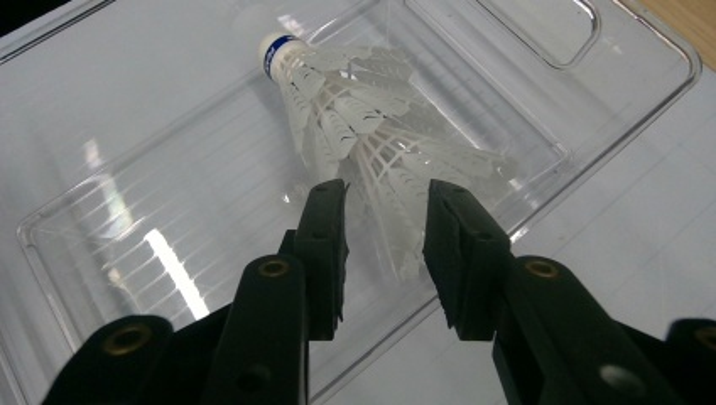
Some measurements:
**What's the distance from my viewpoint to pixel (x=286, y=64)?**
The depth is 0.169 m.

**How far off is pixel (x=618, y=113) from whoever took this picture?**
Roughly 0.200 m.

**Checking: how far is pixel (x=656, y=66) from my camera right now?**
The depth is 0.208 m.

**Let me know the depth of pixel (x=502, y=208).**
Roughly 0.186 m from the viewpoint.

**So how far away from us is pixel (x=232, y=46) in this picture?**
I'd estimate 0.221 m.

